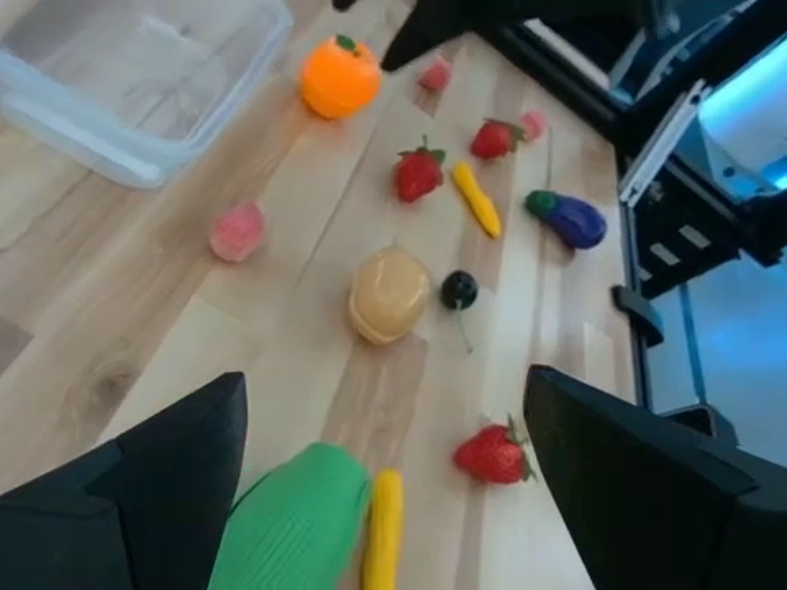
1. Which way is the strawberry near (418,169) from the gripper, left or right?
right
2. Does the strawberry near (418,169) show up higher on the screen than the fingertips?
yes
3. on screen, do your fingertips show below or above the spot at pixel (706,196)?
below
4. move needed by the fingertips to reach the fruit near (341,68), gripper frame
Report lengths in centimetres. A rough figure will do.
1 centimeter left; 8 centimeters up; 29 centimeters forward
